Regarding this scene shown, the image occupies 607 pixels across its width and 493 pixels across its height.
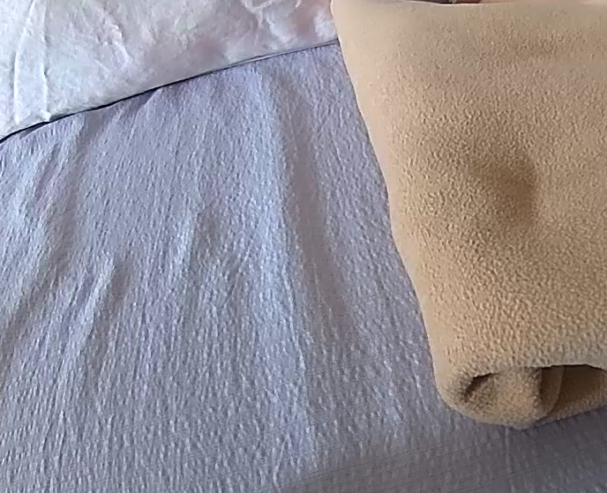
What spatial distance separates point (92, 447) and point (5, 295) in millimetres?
93

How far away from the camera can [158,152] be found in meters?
0.241

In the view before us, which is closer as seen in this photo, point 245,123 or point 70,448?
point 70,448

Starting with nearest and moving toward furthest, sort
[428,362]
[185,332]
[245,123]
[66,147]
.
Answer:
1. [428,362]
2. [185,332]
3. [245,123]
4. [66,147]

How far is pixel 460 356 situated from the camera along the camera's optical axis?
0.331ft

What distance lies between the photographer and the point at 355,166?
0.661ft

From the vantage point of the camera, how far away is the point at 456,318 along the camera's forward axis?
0.104 meters

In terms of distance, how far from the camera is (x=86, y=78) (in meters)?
0.283

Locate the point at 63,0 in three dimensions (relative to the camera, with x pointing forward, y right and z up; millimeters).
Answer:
(250, -134, 135)

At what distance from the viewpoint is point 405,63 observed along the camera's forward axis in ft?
0.546

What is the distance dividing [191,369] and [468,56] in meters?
0.127

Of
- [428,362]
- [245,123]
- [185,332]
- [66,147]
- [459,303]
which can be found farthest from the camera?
[66,147]

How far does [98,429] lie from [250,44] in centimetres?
22.2

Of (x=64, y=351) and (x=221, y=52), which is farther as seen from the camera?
(x=221, y=52)

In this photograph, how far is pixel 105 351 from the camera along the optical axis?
15.9cm

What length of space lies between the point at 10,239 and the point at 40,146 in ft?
0.263

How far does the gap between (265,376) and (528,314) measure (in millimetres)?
72

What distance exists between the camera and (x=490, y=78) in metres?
0.152

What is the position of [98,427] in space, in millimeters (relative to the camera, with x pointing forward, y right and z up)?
(140, -60, -47)

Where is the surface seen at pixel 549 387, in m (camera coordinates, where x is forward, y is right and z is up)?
(0.101, 0.051, -0.029)

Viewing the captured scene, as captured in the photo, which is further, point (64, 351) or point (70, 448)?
point (64, 351)

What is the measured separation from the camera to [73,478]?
5.10 inches

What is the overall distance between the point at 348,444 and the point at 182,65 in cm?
24.1
